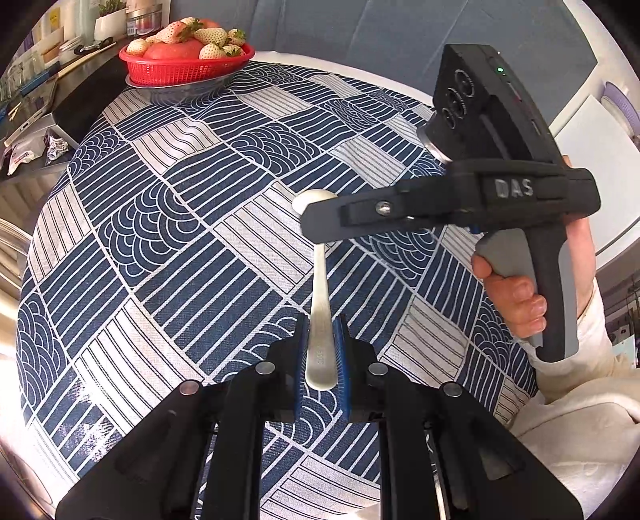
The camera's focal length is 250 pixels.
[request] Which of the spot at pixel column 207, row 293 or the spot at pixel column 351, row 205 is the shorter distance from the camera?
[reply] spot at pixel column 351, row 205
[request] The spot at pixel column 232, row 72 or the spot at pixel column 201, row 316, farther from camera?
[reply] spot at pixel column 232, row 72
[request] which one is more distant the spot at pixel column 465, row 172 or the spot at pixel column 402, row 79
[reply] spot at pixel column 402, row 79
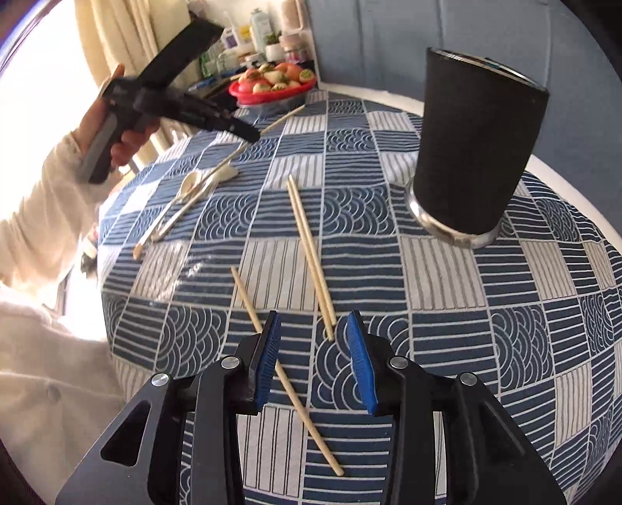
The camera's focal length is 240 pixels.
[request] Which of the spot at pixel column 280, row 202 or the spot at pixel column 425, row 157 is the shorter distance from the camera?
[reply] spot at pixel column 425, row 157
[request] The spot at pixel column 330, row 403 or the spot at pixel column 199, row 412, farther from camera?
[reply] spot at pixel column 330, row 403
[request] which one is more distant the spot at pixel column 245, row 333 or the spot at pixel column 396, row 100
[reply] spot at pixel column 396, row 100
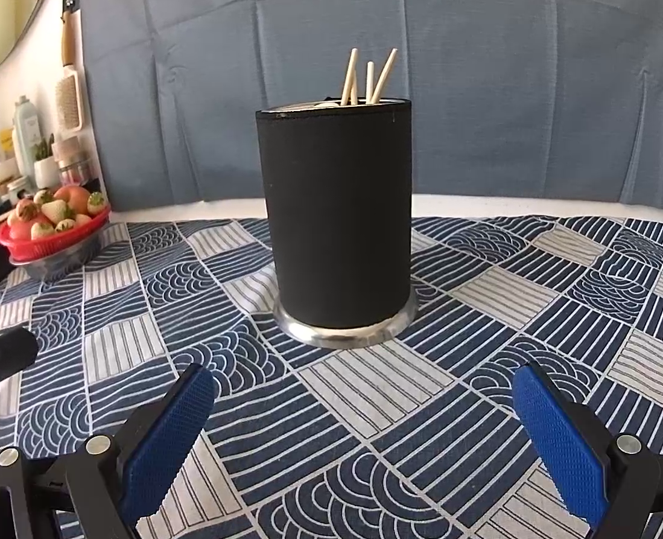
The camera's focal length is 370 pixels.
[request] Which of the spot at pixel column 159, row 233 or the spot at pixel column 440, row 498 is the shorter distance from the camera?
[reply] spot at pixel column 440, row 498
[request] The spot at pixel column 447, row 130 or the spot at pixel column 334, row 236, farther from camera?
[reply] spot at pixel column 447, row 130
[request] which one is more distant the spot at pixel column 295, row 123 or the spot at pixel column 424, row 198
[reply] spot at pixel column 424, row 198
